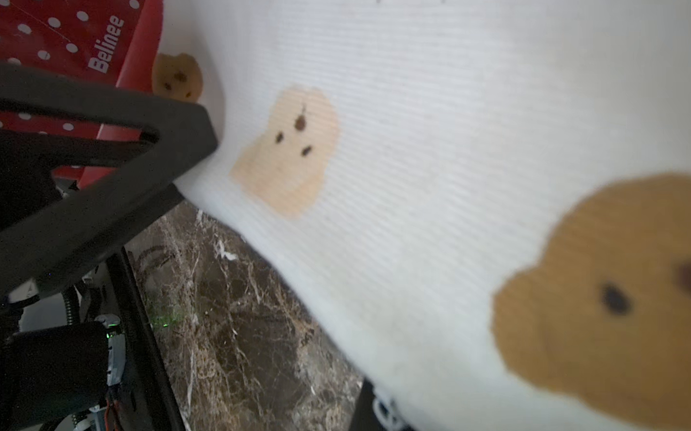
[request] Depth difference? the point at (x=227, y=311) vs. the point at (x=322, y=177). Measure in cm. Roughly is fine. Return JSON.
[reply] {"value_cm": 16}
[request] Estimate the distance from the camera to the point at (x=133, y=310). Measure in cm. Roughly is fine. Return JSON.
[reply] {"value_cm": 32}
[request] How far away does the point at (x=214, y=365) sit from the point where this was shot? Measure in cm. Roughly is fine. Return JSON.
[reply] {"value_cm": 24}
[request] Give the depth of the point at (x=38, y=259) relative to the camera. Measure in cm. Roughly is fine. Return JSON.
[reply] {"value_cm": 9}
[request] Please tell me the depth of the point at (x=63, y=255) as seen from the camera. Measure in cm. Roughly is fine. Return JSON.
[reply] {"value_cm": 10}
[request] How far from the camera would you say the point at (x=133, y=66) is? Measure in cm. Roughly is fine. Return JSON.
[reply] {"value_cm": 28}
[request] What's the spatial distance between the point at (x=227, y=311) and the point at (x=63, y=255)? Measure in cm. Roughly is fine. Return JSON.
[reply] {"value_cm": 15}
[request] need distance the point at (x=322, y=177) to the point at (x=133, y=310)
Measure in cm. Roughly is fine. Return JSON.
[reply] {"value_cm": 31}
